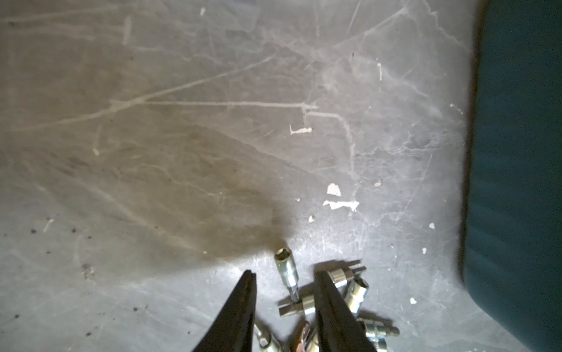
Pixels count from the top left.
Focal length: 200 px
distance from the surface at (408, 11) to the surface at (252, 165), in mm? 121 mm.
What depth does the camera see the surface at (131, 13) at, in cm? 8.6 cm.
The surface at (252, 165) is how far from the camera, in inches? 4.2 in.
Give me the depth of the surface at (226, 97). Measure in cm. 10.0 cm.
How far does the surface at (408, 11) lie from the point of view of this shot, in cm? 11.1 cm.
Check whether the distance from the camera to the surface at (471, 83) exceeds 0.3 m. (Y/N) N.
